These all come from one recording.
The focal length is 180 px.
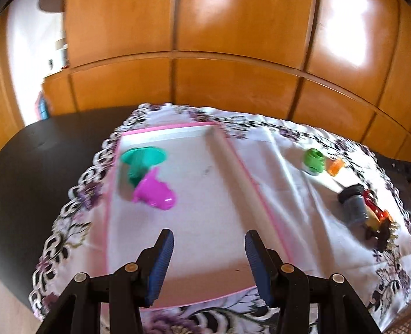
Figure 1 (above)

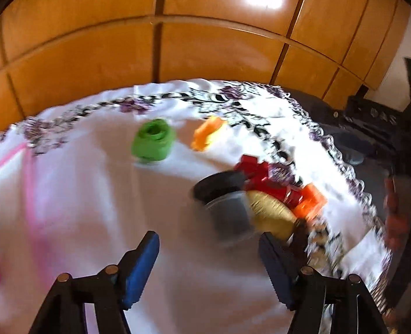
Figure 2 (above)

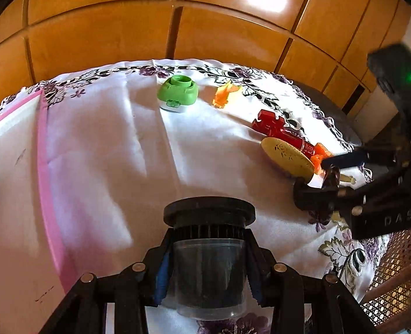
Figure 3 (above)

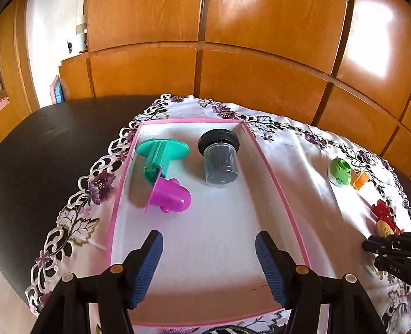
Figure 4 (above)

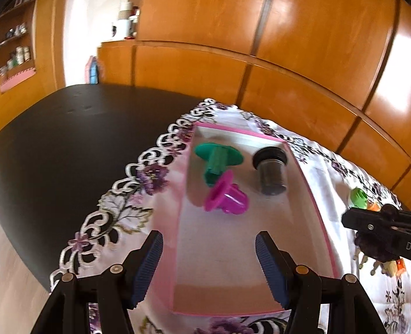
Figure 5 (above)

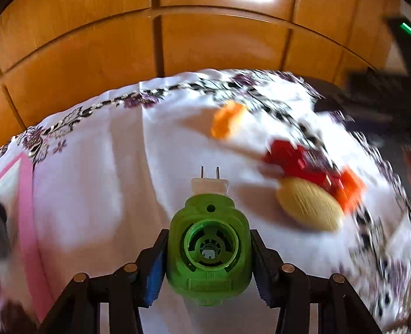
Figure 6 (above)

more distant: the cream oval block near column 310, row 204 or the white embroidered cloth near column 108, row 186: white embroidered cloth
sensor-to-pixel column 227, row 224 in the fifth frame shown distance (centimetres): 20.7
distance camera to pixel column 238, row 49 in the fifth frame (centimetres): 41.5
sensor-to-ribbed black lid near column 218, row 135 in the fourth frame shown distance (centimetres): 23.3
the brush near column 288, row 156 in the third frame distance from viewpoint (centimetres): 18.2
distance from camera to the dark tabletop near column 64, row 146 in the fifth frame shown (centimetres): 27.4
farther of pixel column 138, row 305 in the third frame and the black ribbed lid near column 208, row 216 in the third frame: black ribbed lid near column 208, row 216 in the third frame
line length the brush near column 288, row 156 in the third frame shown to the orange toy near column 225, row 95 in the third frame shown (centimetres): 12.9
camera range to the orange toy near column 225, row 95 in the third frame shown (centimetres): 24.7
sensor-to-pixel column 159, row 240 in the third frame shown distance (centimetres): 11.7
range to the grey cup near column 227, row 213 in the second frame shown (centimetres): 15.6
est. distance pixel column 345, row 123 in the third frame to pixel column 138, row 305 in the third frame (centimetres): 62.8
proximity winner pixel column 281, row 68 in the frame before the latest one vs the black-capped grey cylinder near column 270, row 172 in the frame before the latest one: black-capped grey cylinder near column 270, row 172 in the frame before the latest one
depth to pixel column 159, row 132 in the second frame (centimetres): 20.7
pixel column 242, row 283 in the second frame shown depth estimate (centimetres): 14.3
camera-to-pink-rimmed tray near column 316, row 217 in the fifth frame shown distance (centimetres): 20.9
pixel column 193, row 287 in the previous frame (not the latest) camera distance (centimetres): 14.5
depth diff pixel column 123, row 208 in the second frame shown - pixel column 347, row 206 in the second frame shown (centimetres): -5.5
